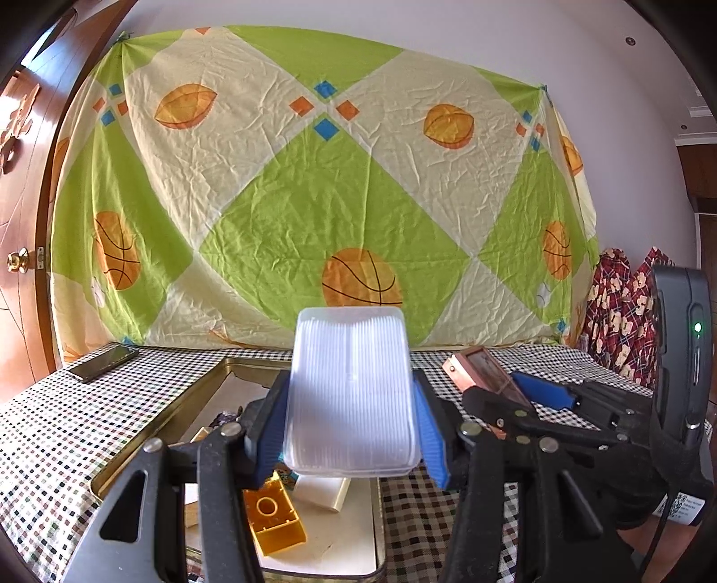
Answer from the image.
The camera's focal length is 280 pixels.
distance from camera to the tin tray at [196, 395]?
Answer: 26.8 cm.
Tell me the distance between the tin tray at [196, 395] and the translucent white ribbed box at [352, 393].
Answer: 24.9 cm or so.
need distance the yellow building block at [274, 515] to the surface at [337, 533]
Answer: The distance is about 5.5 cm.
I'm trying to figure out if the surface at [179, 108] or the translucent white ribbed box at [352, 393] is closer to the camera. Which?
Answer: The closer one is the translucent white ribbed box at [352, 393].
